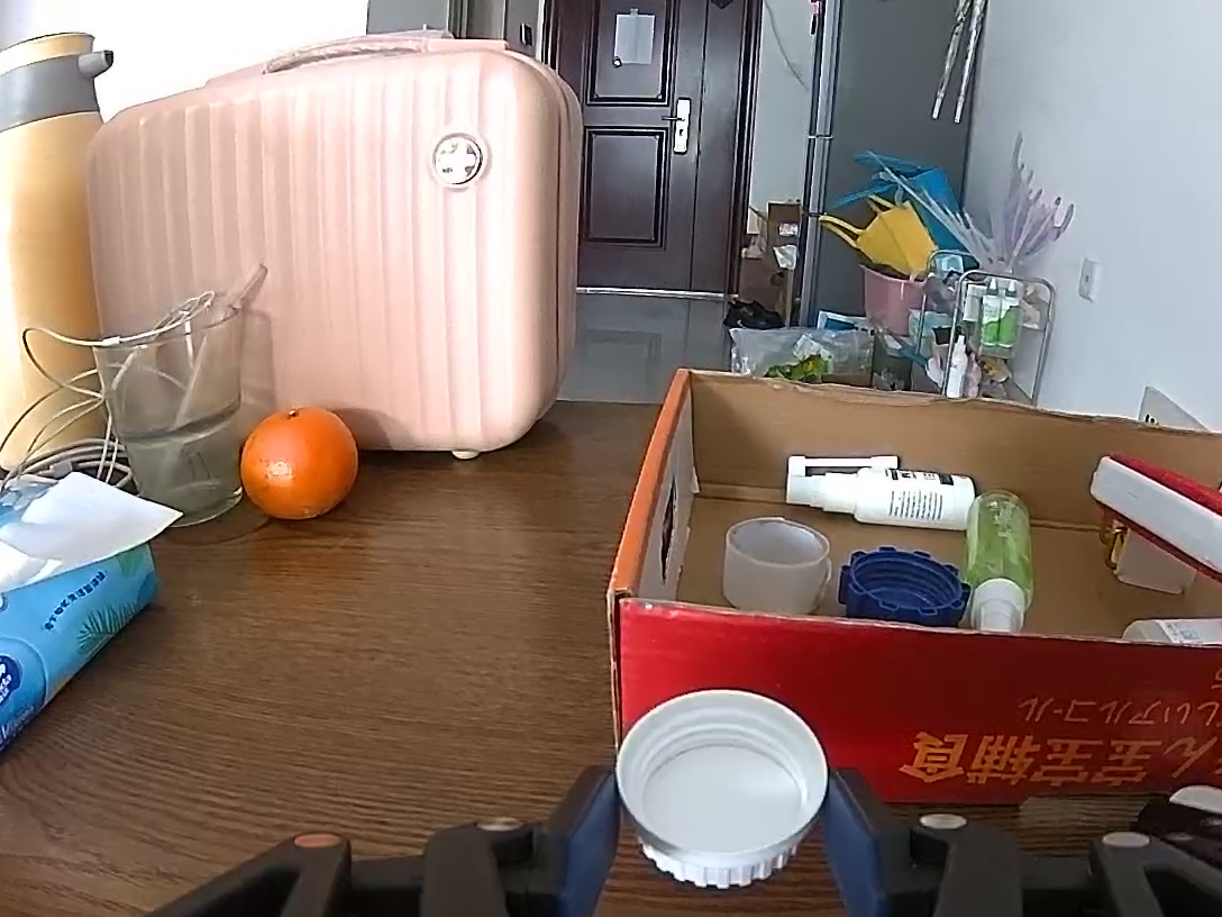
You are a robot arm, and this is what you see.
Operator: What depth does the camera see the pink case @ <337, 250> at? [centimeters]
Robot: The camera is 39.5 centimeters from the pink case @ <337, 250>.
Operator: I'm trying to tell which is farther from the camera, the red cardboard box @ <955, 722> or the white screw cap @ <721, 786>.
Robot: It would be the red cardboard box.
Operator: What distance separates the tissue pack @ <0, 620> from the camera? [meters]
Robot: The depth is 0.230 meters.
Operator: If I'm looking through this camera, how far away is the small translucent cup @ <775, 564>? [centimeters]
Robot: It's 33.9 centimeters away.
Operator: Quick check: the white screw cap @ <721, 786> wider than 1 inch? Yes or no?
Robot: Yes.
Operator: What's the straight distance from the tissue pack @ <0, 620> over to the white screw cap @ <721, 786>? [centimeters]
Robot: About 28.7 centimeters, straight-line.
